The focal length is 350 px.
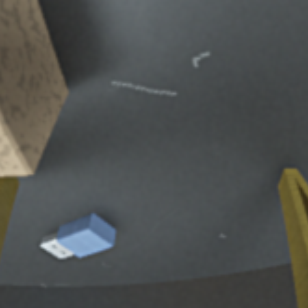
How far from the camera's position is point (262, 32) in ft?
0.264

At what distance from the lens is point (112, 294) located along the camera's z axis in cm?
55.2

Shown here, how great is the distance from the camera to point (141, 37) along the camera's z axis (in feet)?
0.276

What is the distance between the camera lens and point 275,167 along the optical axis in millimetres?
113

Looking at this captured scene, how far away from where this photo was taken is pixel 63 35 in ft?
0.279

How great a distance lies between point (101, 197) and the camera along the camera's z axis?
5.07 inches

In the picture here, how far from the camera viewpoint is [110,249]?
15.5cm

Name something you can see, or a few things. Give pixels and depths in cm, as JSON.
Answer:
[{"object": "plug", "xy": [80, 238], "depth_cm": 13.4}]

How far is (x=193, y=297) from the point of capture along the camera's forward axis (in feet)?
1.659
